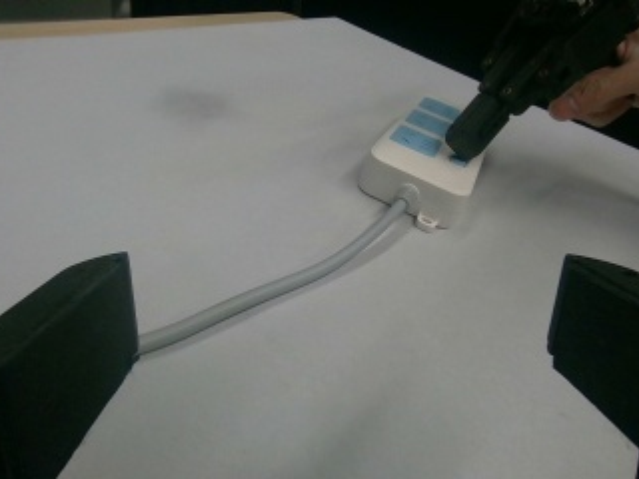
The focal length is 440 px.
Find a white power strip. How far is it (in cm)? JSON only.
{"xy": [412, 158], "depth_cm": 29.0}
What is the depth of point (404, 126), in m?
0.328
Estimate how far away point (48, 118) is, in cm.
28.7
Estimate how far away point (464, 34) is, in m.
0.682
